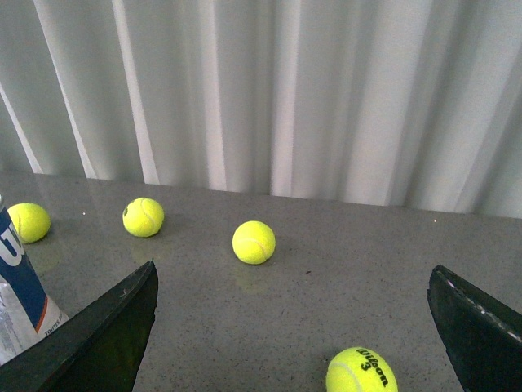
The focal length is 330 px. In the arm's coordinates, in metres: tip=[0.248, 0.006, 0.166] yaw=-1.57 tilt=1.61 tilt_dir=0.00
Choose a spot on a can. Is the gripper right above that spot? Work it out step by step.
Can: at (20, 295)
Going straight down, the gripper lands: below the image
Error right in the image ≈ -0.211 m
Error up in the image ≈ 0.119 m
Image right, in the arm's axes = (cos(yaw), sin(yaw)) = (cos(-1.57), sin(-1.57)) = (0.001, -1.000)
Image up, in the arm's axes = (-sin(yaw), cos(yaw)) = (1.000, 0.001)
Move = error right × image right + error up × image up = -0.211 × (0.001, -1.000) + 0.119 × (1.000, 0.001) = (0.119, 0.211) m
Goal = tip + move = (0.248, 0.006) + (0.119, 0.211) = (0.367, 0.217) m
Distance to move = √(0.119² + 0.211²) = 0.242 m
Lined up (within 0.02 m)? 0.242 ≥ 0.02, so no
